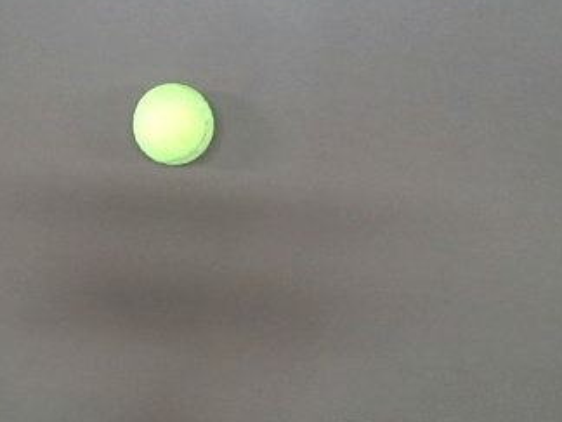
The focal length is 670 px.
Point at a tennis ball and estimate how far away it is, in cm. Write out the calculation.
Position in the image: (176, 125)
Edge pixels: (132, 125), (214, 125)
Size in the image = 214 - 132 = 82 px
Physical size ~ 6.5 cm
Distance = focal length * physical size / size in the image = 670 * 6.5 / 82 = 53.1 cm
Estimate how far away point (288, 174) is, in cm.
58.2
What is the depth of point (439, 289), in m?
0.60
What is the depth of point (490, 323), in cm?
60.0
